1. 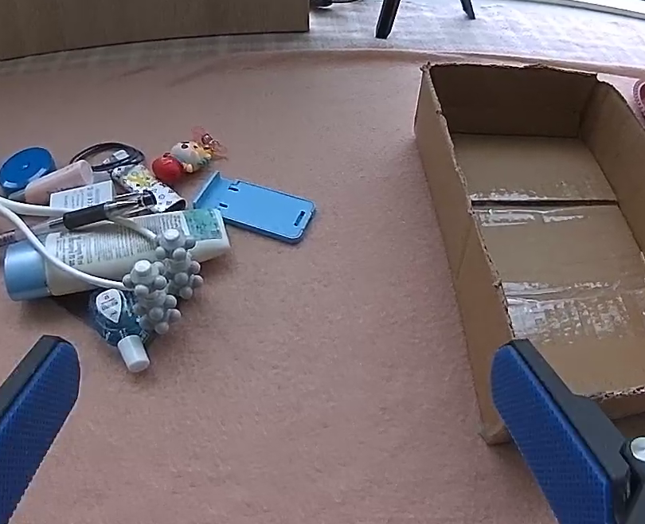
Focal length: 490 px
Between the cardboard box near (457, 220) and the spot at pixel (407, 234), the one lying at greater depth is the spot at pixel (407, 234).
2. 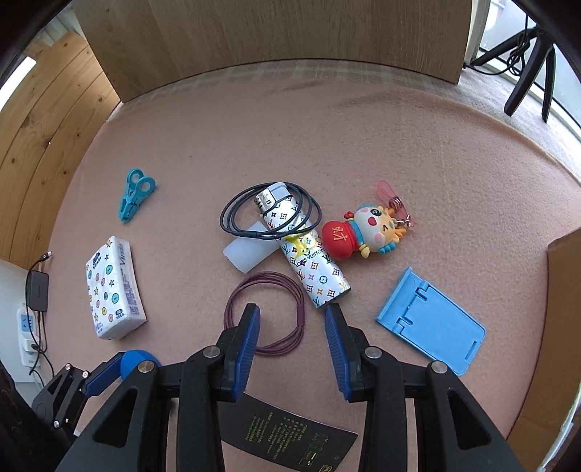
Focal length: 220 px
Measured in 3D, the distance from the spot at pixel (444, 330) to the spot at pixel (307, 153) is 0.152 metres.
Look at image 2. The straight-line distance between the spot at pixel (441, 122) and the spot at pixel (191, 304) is 0.254 metres.
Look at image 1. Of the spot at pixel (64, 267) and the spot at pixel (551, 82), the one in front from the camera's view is the spot at pixel (64, 267).
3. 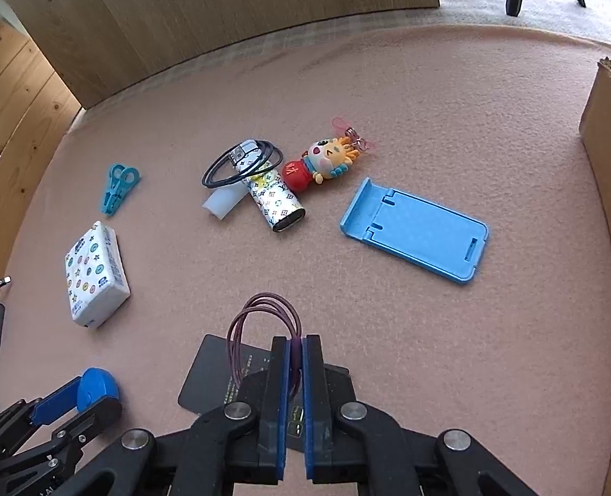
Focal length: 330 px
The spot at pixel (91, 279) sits 0.212 metres from the camera.
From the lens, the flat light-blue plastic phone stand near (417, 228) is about 0.173 metres away.
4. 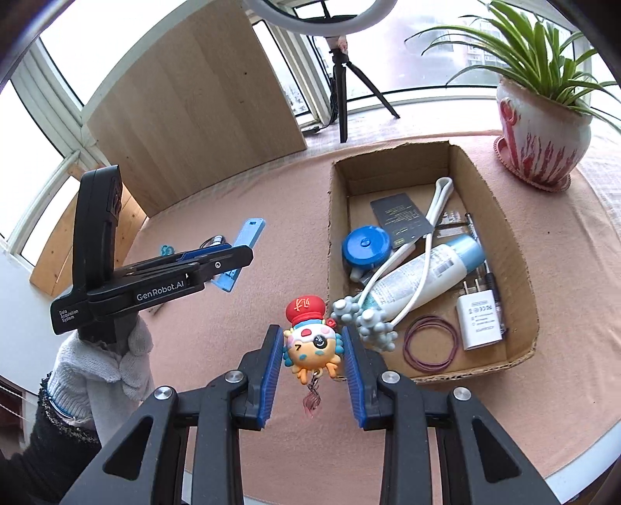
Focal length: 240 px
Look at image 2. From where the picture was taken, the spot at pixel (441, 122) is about 0.142 metres away.
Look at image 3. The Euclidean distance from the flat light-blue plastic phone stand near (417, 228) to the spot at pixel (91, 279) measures 0.228 metres.
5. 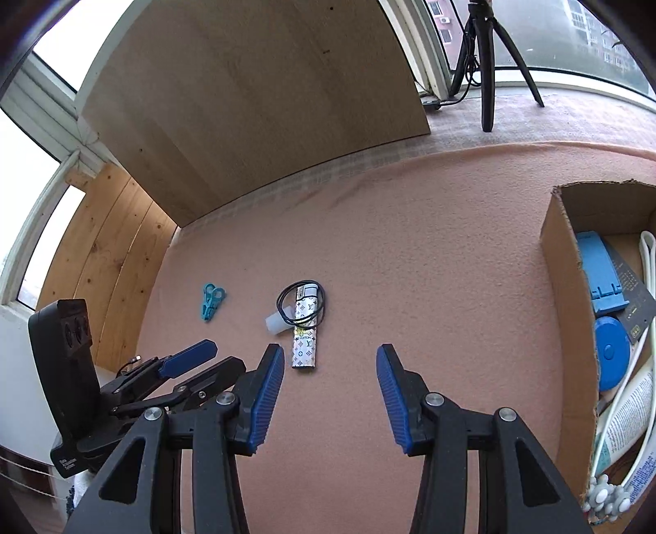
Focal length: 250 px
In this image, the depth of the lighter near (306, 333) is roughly 0.228 metres.
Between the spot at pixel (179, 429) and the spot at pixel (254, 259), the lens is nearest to the spot at pixel (179, 429).
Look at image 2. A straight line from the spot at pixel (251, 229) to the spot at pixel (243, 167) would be 0.058 metres long.
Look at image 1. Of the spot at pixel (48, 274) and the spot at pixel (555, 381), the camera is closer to the spot at pixel (555, 381).
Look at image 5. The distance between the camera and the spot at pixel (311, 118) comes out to 0.287 metres.
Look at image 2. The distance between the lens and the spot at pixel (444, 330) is 0.106 metres.
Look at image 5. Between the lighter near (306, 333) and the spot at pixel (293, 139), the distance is 0.270 metres.
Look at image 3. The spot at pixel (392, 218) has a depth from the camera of 0.180 metres.
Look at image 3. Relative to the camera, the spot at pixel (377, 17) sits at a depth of 0.279 metres.
